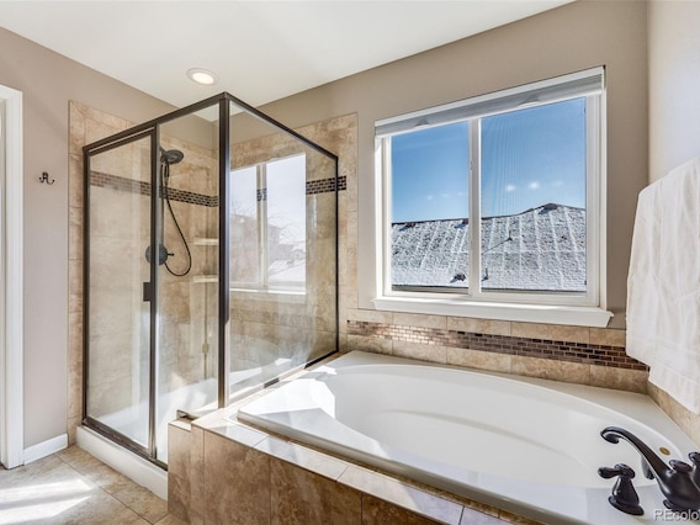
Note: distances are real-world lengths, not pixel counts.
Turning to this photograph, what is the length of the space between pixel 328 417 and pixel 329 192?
1.47 metres

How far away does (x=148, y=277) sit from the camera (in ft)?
6.05

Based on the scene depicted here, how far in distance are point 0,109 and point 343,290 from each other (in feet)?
7.33

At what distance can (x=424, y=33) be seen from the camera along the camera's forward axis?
185 cm

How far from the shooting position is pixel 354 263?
221 cm

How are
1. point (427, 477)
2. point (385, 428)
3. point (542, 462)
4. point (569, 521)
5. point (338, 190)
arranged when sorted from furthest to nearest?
1. point (338, 190)
2. point (385, 428)
3. point (542, 462)
4. point (427, 477)
5. point (569, 521)

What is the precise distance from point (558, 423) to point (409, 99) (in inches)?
76.3

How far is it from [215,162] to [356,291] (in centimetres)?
119

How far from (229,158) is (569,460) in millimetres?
2008

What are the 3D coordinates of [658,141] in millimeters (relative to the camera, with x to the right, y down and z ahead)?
(1324, -523, 1420)

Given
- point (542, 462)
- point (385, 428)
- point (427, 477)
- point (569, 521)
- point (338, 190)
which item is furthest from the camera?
point (338, 190)

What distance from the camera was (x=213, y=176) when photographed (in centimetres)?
161

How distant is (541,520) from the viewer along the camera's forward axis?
0.82 m

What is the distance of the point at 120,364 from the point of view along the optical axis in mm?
1988

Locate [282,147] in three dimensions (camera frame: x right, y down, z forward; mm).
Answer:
(-436, -740, 2028)

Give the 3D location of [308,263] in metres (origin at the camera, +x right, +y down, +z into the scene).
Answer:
(-0.29, 0.00, 2.16)

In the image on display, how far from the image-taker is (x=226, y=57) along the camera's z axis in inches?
78.2

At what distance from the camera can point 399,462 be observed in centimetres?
100

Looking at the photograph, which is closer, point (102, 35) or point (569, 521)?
point (569, 521)

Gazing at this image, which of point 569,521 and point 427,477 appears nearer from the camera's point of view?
point 569,521

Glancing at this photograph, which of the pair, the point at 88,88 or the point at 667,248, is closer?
the point at 667,248

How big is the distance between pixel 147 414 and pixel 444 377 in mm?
1676

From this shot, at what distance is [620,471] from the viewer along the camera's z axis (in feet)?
2.89
